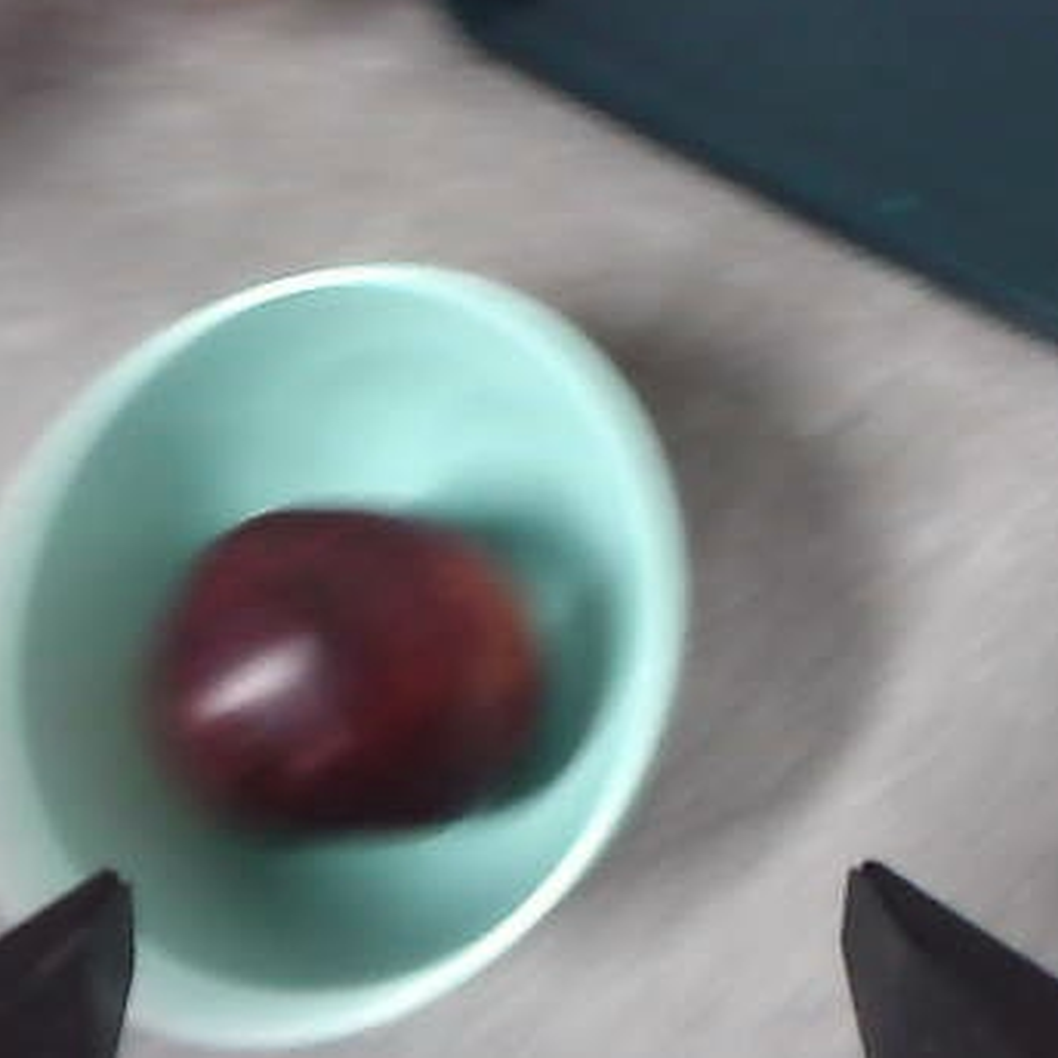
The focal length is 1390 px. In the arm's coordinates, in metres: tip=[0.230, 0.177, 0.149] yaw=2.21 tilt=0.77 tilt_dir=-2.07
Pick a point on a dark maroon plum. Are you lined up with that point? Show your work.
Dark maroon plum: at (343, 683)
Going straight down, the gripper lands at: (768, 973)
Gap right in the picture ≈ -0.050 m
Gap up in the picture ≈ 0.040 m
Picture right, in the arm's axes = (cos(yaw), sin(yaw)) = (cos(2.21), sin(2.21)) = (-0.597, 0.803)
Picture up, in the arm's axes = (-sin(yaw), cos(yaw)) = (-0.803, -0.597)
Move = gap right · picture right + gap up · picture up = -0.050 · (-0.597, 0.803) + 0.040 · (-0.803, -0.597) = (-0.002, -0.064) m
Goal = tip + move = (0.230, 0.177) + (-0.002, -0.064) = (0.228, 0.113) m
Length of the move = √((-0.002)² + (-0.064)²) = 0.064 m
Lined up (within 0.02 m)? 0.064 ≥ 0.02, so no
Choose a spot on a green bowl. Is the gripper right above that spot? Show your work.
Green bowl: at (411, 390)
Going straight down, the gripper lands at: (768, 973)
Gap right in the picture ≈ -0.052 m
Gap up in the picture ≈ 0.101 m
Picture right, in the arm's axes = (cos(yaw), sin(yaw)) = (cos(2.21), sin(2.21)) = (-0.597, 0.803)
Picture up, in the arm's axes = (-sin(yaw), cos(yaw)) = (-0.803, -0.597)
Move = gap right · picture right + gap up · picture up = -0.052 · (-0.597, 0.803) + 0.101 · (-0.803, -0.597) = (-0.050, -0.102) m
Goal = tip + move = (0.230, 0.177) + (-0.050, -0.102) = (0.180, 0.075) m
Length of the move = √((-0.050)² + (-0.102)²) = 0.114 m
Lined up (within 0.02 m)? 0.114 ≥ 0.02, so no
